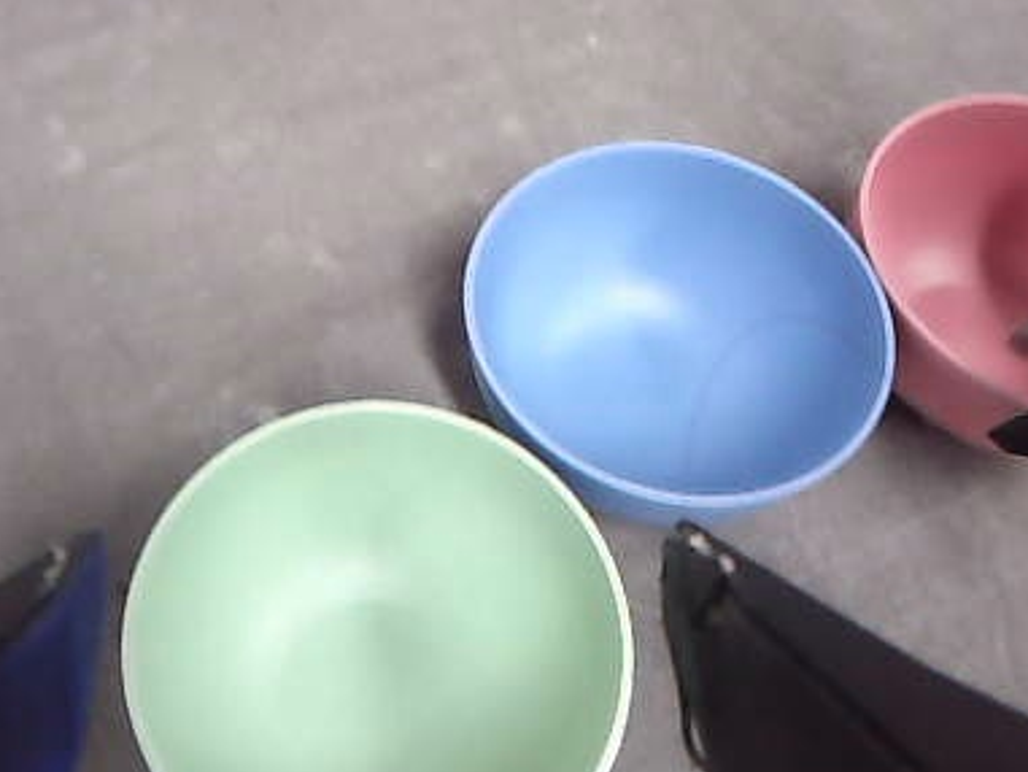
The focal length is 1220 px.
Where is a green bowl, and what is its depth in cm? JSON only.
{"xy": [376, 635], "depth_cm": 42.9}
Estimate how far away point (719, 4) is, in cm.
62.4
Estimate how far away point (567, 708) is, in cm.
37.5
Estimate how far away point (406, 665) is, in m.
0.424
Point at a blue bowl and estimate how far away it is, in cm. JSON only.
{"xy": [681, 333], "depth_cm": 49.5}
